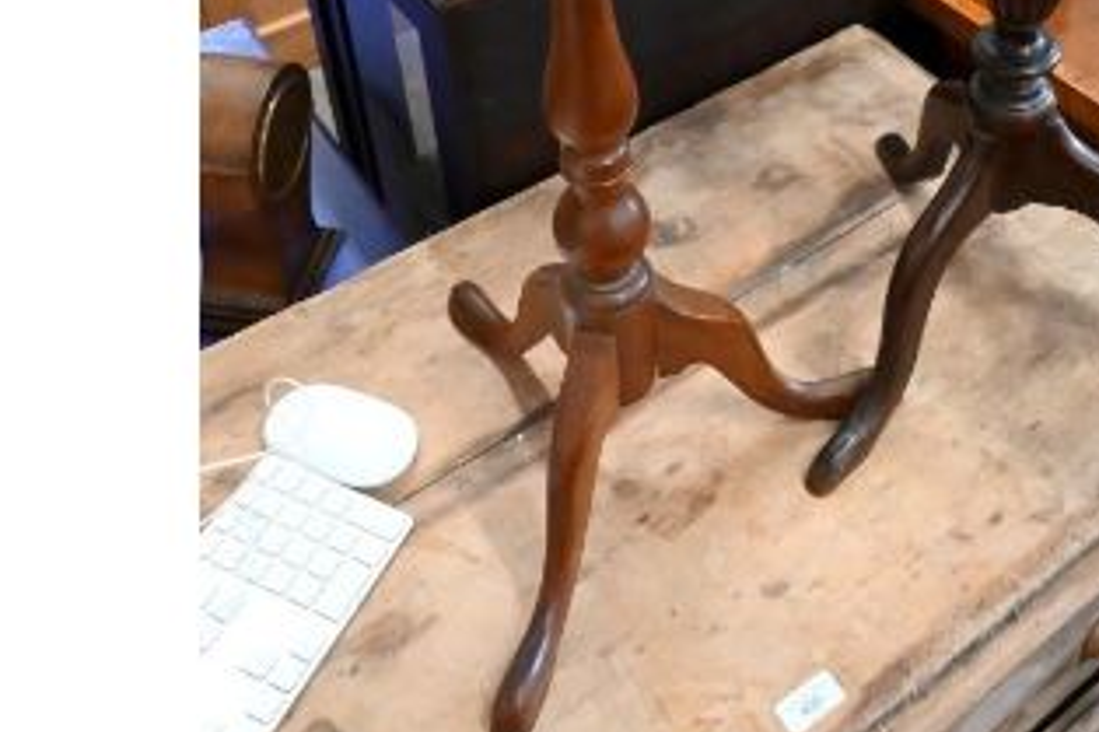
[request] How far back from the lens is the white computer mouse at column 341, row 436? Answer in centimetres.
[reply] 157.2cm
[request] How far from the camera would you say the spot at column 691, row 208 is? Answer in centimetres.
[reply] 179.8cm
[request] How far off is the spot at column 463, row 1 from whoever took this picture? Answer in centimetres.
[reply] 165.9cm
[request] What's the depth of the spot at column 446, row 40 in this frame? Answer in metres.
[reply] 1.670m
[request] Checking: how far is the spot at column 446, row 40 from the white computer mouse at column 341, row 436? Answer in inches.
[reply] 12.1in
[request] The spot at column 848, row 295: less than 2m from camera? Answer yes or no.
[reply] Yes
